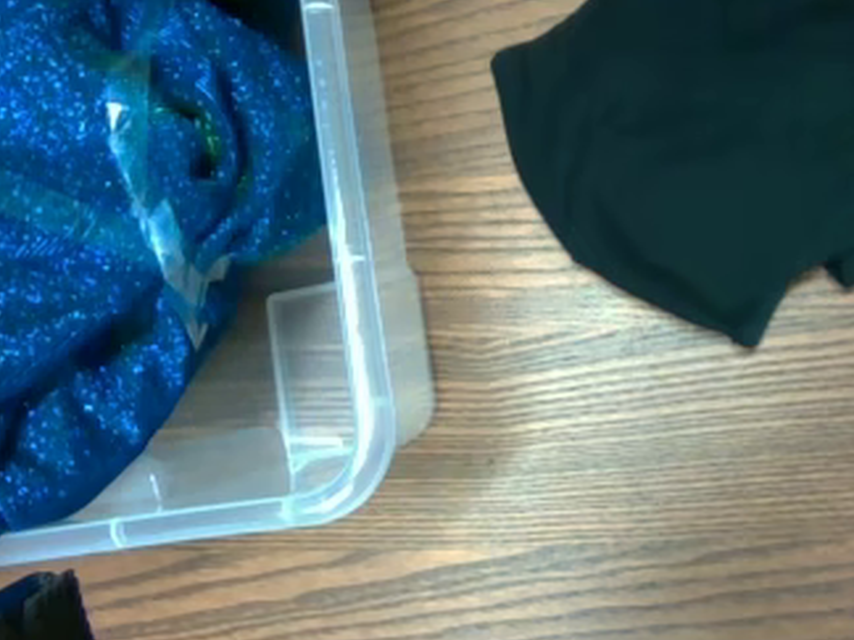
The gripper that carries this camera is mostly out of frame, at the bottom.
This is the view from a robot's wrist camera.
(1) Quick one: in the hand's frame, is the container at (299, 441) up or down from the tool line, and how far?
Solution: 14.2 centimeters down
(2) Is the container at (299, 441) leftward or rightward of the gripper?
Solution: left
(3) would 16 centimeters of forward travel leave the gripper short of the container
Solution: yep
